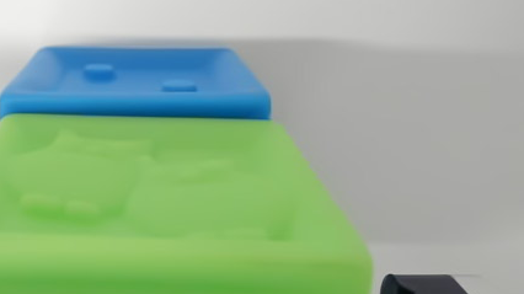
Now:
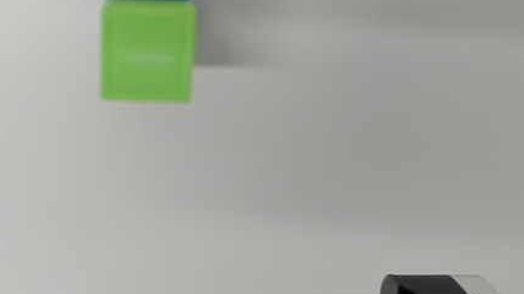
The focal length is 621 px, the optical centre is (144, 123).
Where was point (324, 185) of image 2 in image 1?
out of view
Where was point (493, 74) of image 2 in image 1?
out of view
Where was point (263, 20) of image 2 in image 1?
[437, 128]
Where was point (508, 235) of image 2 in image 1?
out of view
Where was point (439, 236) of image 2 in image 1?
out of view
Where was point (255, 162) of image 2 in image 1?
out of view
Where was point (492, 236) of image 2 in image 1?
out of view
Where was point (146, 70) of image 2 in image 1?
out of view
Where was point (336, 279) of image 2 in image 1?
out of view
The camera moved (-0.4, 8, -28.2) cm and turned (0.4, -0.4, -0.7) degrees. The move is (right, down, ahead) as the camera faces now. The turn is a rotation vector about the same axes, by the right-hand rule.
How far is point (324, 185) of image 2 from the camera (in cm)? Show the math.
Match in image 1: out of view, so can't triangulate
Depth by eye ≈ 49.5 cm
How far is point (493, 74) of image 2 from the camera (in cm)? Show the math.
Match in image 1: out of view, so can't triangulate
Depth by eye ≈ 46.8 cm
